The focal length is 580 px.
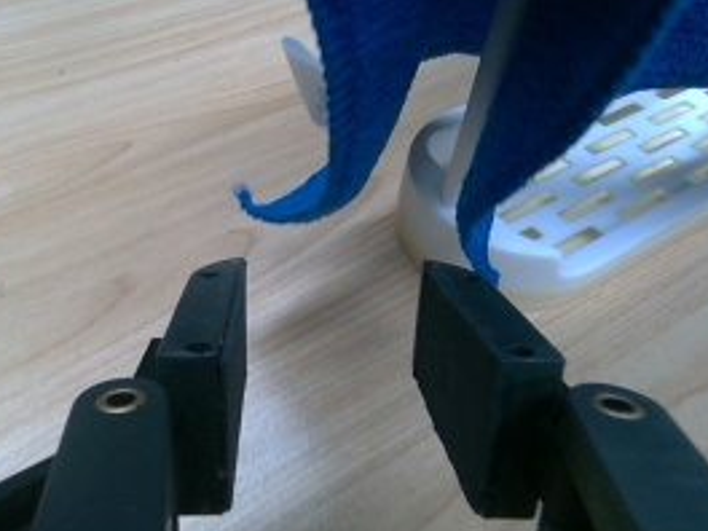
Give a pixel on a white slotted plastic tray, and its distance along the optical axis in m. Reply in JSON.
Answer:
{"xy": [634, 183], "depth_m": 0.201}

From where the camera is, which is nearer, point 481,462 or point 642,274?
point 481,462

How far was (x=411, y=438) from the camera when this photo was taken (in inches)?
5.88

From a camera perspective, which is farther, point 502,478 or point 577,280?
point 577,280

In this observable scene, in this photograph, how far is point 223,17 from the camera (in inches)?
10.78

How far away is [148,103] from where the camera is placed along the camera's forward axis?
0.23 meters

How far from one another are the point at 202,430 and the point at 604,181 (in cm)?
16.8

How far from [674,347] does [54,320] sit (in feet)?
0.58

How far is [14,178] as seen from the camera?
0.19 meters

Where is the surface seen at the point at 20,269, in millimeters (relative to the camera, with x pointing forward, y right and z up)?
(170, -104, -1)

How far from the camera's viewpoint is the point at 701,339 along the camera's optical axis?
0.586ft

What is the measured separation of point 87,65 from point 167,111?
0.05 m

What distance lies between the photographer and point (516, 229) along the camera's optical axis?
18.3cm

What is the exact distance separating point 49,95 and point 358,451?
0.19m

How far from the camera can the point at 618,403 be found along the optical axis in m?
0.07

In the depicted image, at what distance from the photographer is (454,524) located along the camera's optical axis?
0.14 meters

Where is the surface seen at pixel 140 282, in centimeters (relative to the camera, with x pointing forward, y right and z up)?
(17.1, -6.5, -0.5)

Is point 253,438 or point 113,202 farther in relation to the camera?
point 113,202
